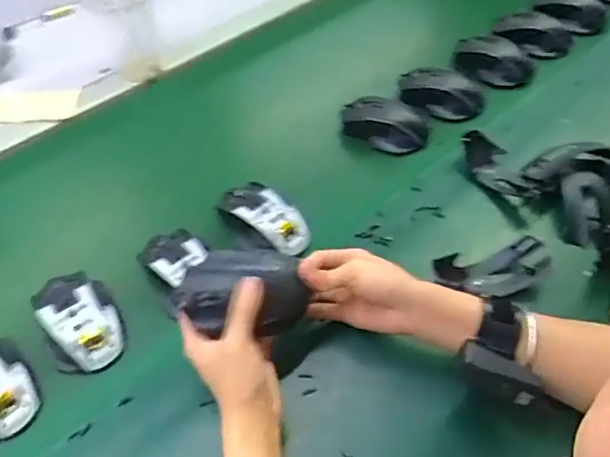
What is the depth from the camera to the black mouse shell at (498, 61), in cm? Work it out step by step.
Edges: (457, 43), (533, 77)
Actual size across the view ~ 11.8 cm
Size in pixels = sqrt((533 - 457)**2 + (77 - 43)**2) = 83 px
Focal length ~ 570 px
Depth = focal length * actual size / size in pixels = 570 * 11.8 / 83 = 81.0 cm
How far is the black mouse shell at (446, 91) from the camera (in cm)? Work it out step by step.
Edges: (398, 79), (484, 108)
Actual size across the view ~ 12.3 cm
Size in pixels = sqrt((484 - 398)**2 + (108 - 79)**2) = 91 px
Depth = focal length * actual size / size in pixels = 570 * 12.3 / 91 = 77.0 cm
